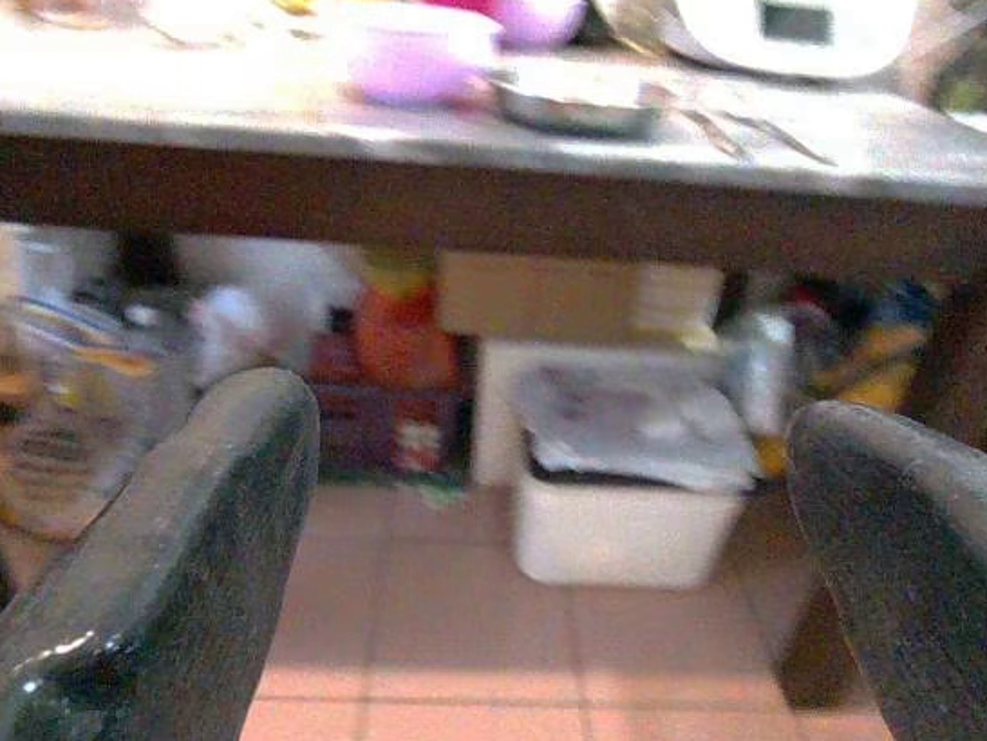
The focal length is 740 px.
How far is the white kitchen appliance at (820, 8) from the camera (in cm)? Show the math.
True span: about 28.8 cm
Opposite edges: (675, 8), (915, 8)
Apparent span = 915 - 675 = 240 px
Distance from the camera = focal length * true span / apparent span = 740 * 28.8 / 240 = 88.8 cm
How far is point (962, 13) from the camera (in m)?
1.042
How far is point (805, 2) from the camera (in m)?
0.884
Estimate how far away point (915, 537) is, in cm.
7.5
